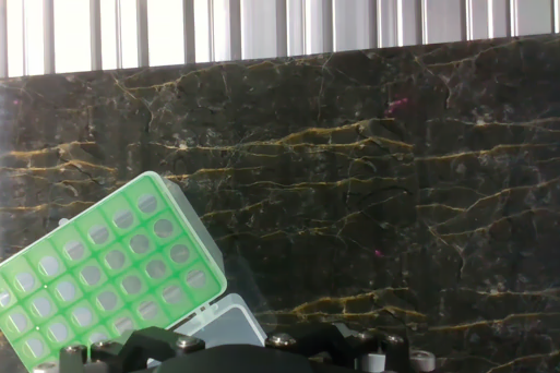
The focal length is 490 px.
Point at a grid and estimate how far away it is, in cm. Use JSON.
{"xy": [117, 274], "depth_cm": 28.5}
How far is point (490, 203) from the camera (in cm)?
42.4
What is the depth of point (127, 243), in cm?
28.5
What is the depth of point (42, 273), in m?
0.285
